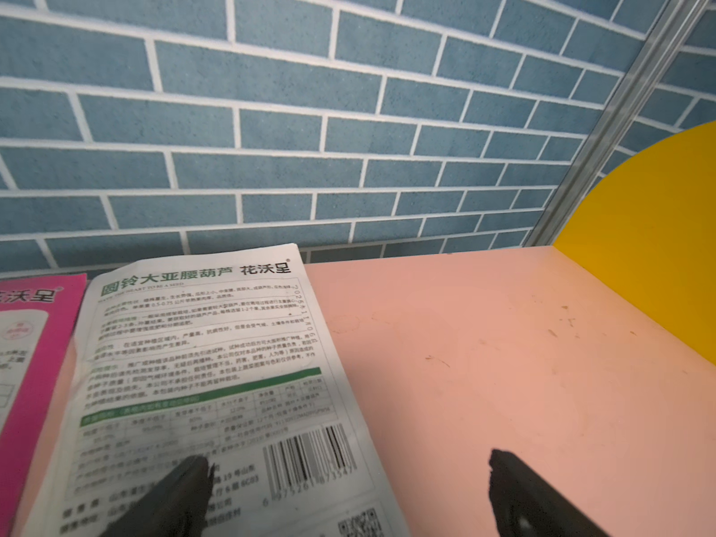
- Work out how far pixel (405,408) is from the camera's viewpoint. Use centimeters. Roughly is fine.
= 14
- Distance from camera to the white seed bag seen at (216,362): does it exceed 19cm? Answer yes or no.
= No.
